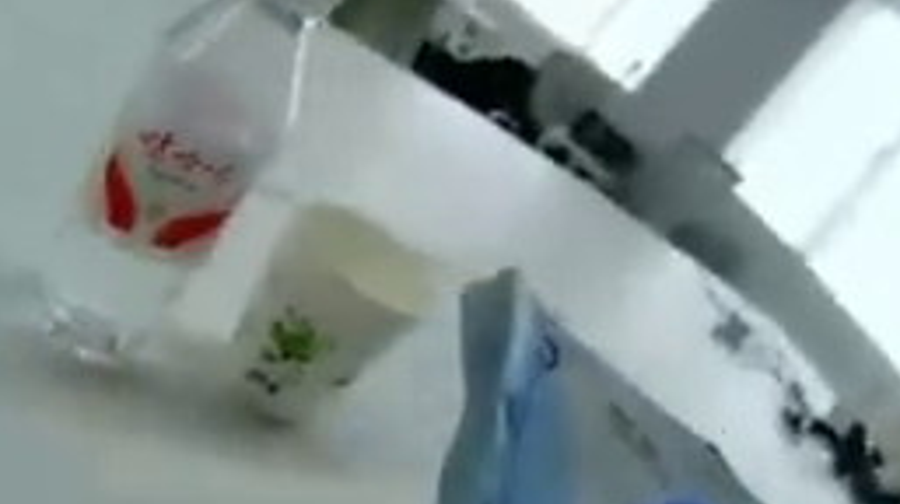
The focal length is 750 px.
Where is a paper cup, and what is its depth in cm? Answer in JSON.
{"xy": [313, 302], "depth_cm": 29.1}
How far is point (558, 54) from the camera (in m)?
3.091
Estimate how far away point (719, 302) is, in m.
1.433
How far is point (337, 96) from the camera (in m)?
0.787
